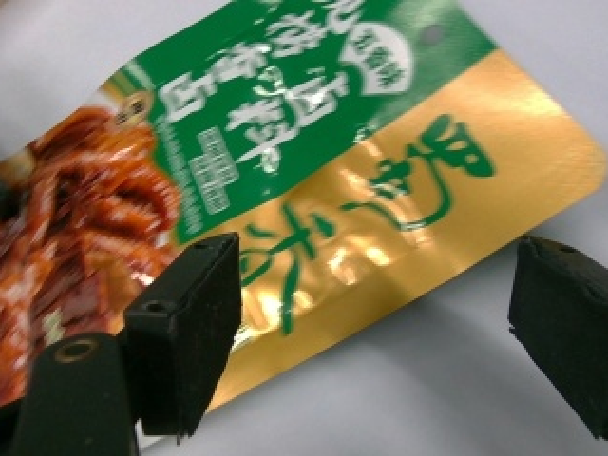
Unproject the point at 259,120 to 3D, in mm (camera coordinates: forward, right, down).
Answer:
(173, -18, -44)

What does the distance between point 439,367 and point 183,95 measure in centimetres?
15.4

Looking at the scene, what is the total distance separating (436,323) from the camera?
13.4 cm

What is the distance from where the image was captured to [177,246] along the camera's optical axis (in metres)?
0.165

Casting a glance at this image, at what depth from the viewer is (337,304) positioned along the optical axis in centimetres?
14.3

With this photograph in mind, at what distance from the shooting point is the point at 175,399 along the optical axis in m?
0.069

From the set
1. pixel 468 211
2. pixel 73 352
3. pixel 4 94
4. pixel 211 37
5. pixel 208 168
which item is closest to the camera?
pixel 73 352

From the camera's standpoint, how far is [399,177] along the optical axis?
151 mm

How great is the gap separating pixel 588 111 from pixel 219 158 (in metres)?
0.144

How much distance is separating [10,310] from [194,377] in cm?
15.1

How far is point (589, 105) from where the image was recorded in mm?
146

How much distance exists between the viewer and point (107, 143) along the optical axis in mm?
192

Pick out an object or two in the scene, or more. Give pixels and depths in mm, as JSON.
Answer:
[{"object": "pouch", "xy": [314, 171], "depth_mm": 161}]

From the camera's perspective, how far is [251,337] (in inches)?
5.84

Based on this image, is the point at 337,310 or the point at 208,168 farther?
the point at 208,168

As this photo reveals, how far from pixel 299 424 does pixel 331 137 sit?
0.344 ft

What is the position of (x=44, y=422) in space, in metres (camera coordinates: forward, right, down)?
(0.052, -0.031, 0.023)

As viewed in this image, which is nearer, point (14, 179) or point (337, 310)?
point (337, 310)
